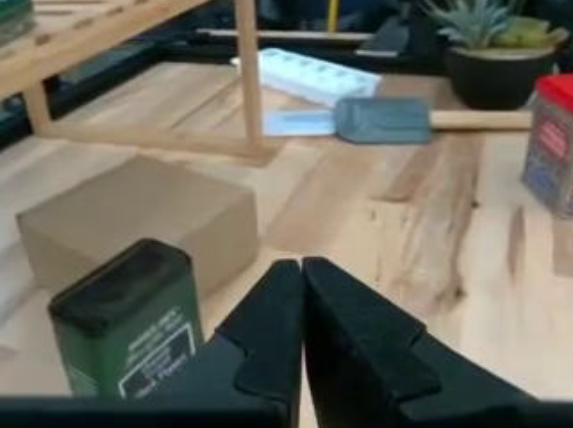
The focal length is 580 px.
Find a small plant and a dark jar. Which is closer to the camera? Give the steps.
Small plant: pixel (482, 32), depth ≈ 55.0 cm
Dark jar: pixel (125, 318), depth ≈ 23.3 cm
Comparison: 23.3 < 55.0
Answer: dark jar
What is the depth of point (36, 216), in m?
0.365
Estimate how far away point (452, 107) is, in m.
0.598
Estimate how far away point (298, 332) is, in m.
0.077
